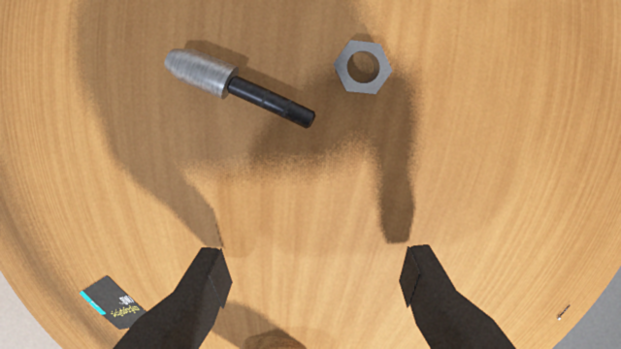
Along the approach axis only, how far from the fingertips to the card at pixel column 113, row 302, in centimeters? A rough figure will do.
Roughly 1 centimeter ahead of the tips.
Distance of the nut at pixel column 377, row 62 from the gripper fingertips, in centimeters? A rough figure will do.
That's about 8 centimeters.
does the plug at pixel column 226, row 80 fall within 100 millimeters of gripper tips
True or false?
true
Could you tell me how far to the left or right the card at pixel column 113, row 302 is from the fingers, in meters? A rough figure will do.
It's 0.16 meters to the left.
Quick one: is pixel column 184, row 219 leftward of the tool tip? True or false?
true
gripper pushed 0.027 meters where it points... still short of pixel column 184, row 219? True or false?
false
